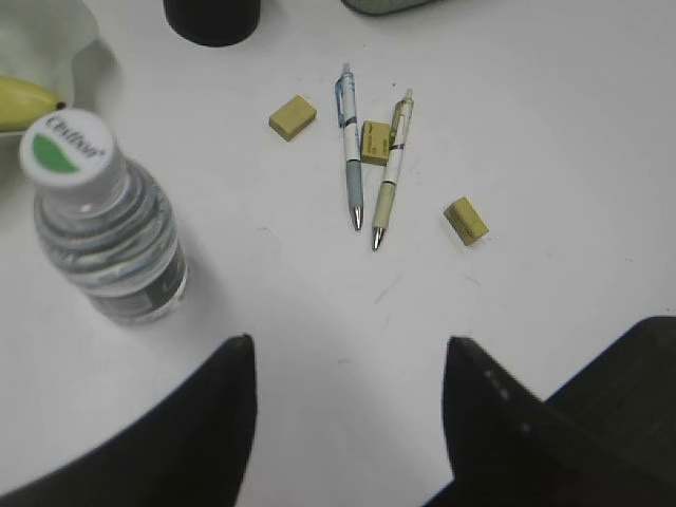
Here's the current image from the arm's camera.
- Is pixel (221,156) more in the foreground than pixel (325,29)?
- yep
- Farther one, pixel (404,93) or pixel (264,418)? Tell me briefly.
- pixel (404,93)
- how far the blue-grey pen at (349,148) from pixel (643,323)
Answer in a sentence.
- It comes to 10.3 in.
